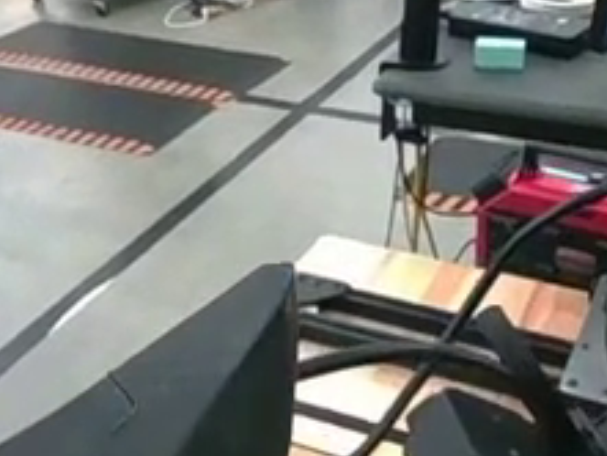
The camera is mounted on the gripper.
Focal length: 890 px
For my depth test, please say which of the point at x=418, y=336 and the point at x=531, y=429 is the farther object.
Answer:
The point at x=418, y=336
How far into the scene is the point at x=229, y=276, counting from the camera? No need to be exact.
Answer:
2.4 metres
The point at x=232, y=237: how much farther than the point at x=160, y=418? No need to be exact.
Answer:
2.5 metres
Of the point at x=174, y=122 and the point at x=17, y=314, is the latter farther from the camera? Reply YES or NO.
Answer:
NO
